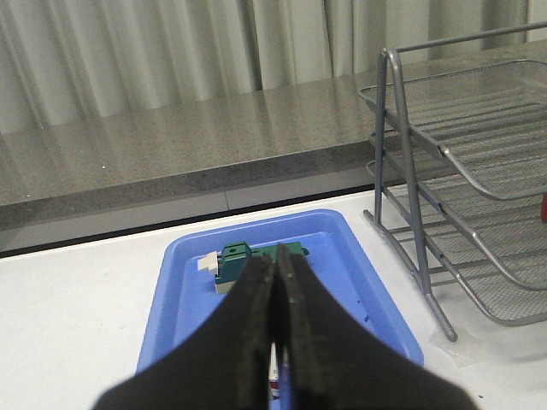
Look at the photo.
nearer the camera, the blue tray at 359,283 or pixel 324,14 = the blue tray at 359,283
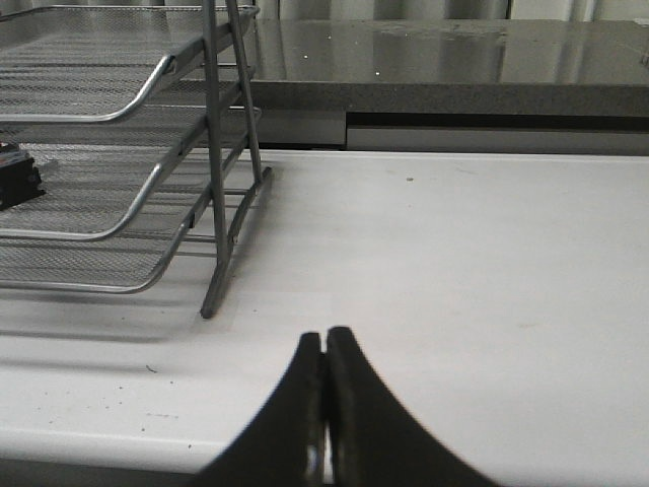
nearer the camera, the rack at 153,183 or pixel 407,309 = the rack at 153,183
